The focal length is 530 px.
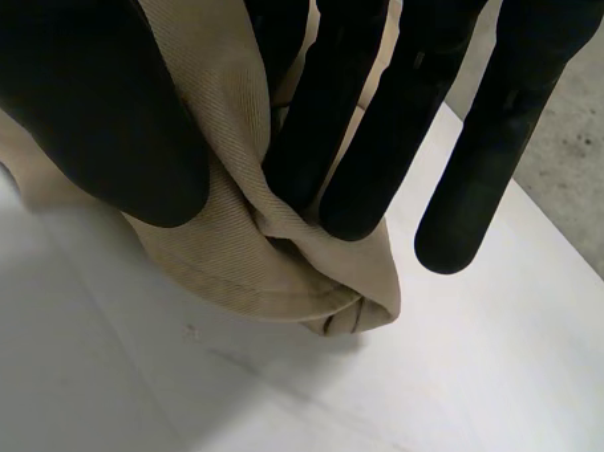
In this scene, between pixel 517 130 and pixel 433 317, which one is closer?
pixel 517 130

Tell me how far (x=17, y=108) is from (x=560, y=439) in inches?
10.09

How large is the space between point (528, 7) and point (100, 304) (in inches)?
4.67

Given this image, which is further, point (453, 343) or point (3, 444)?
point (453, 343)

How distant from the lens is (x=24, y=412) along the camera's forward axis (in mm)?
109

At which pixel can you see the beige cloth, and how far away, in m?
(247, 248), 0.117 m

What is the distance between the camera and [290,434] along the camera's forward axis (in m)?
0.144

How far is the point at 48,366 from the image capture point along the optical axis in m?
0.117

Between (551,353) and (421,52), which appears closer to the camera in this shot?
(421,52)

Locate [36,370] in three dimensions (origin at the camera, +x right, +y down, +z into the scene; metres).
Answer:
(-0.060, 0.033, 0.115)

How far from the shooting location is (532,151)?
576mm

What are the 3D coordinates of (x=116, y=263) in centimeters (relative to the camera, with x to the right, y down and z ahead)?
(-5.1, 1.0, 14.1)

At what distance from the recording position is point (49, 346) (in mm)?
119

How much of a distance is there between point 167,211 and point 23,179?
0.226 feet

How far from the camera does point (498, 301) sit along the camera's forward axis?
30.0 cm

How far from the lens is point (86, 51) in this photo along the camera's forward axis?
6.5cm

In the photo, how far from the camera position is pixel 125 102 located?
2.80 inches

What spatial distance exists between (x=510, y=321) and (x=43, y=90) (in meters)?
0.279
